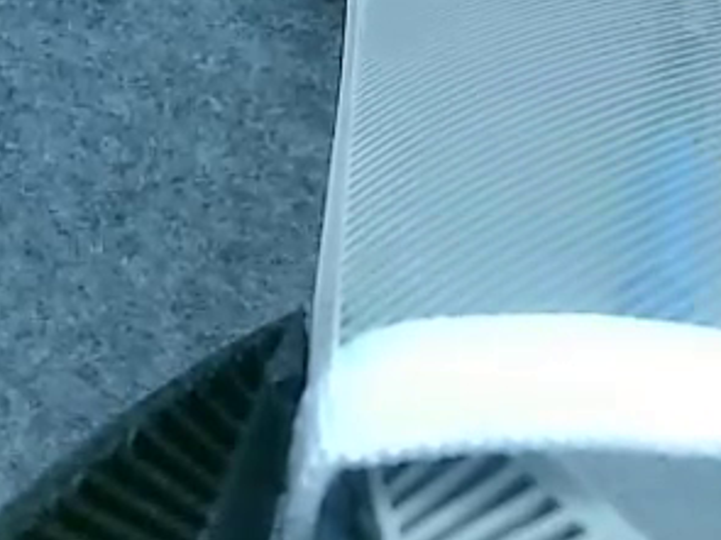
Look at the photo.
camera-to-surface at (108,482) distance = 10.5 centimeters.
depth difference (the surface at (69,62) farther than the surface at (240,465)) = 17.7 centimeters.
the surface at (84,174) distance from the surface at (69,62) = 3.1 centimeters.
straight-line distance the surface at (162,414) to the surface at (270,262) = 16.0 centimeters.
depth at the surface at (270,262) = 27.6 centimeters.
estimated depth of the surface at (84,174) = 28.5 centimeters.
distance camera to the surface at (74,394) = 28.1 centimeters.
